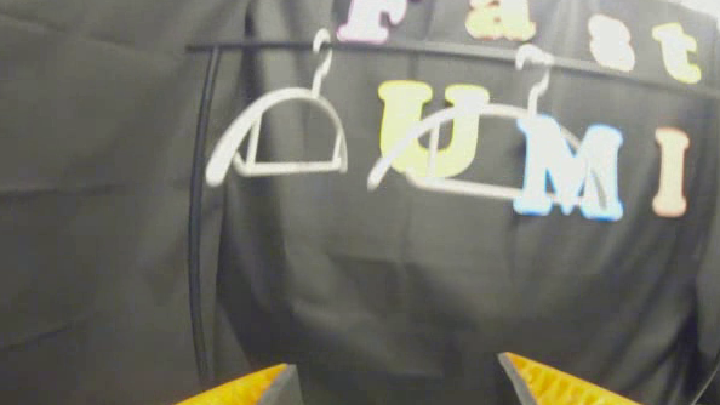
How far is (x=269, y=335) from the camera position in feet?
3.548

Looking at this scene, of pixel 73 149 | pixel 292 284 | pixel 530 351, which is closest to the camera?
pixel 73 149

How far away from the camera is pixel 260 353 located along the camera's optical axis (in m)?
1.097

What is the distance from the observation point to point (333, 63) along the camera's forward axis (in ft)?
3.819

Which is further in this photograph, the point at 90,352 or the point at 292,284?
the point at 292,284

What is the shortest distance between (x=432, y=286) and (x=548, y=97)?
0.679 m

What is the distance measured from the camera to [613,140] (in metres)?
0.887

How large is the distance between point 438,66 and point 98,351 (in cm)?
131.9

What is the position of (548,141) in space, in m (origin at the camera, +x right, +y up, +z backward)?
(0.512, 0.183, -0.950)

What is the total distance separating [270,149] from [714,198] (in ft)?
4.501

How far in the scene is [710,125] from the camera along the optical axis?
79.4 centimetres

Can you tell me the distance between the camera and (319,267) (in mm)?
1074

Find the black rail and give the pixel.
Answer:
[653,83]

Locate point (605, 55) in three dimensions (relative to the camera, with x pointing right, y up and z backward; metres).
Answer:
(0.730, 0.489, -0.905)

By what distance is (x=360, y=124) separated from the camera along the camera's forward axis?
3.657 feet

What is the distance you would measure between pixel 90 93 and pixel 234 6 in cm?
72.1

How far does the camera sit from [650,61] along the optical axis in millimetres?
860

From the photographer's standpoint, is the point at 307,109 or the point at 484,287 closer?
the point at 484,287
